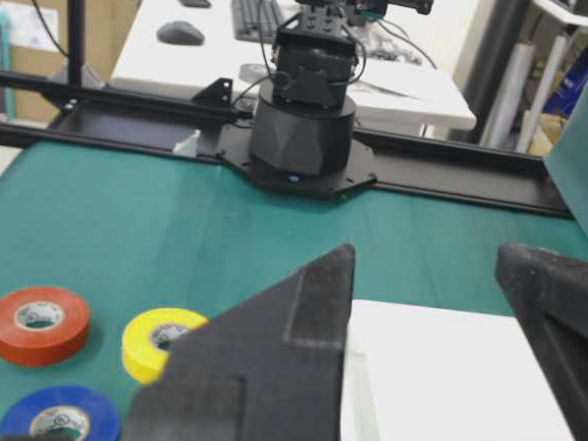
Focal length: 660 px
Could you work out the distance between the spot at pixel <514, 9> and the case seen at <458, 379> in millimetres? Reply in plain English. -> It's about 3349 millimetres.
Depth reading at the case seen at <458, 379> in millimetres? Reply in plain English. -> 562 millimetres.
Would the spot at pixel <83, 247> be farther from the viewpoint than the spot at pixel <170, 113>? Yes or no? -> No.
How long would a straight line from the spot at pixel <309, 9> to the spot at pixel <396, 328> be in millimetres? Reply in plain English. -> ~438 millimetres
